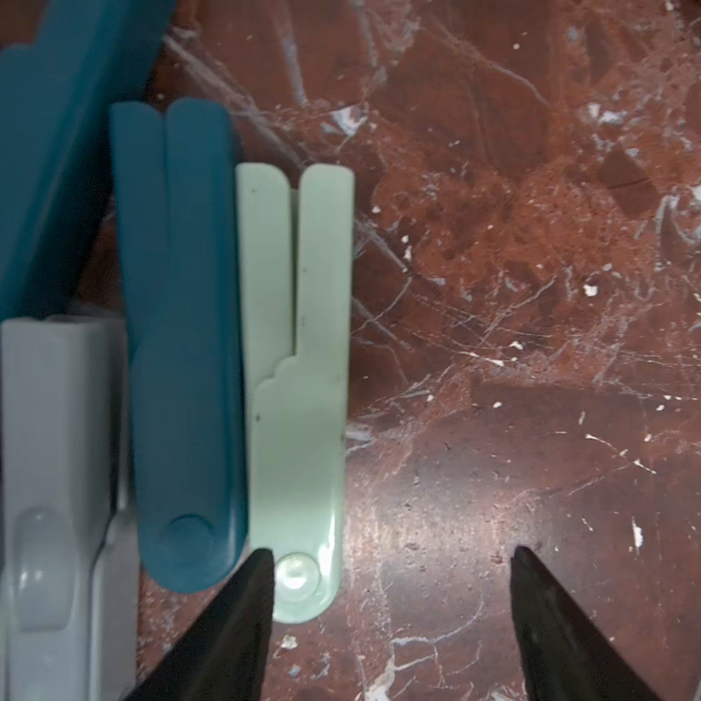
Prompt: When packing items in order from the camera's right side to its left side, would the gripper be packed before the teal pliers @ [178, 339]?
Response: Yes.

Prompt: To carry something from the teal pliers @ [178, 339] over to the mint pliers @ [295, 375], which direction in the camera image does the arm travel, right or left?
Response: Right.

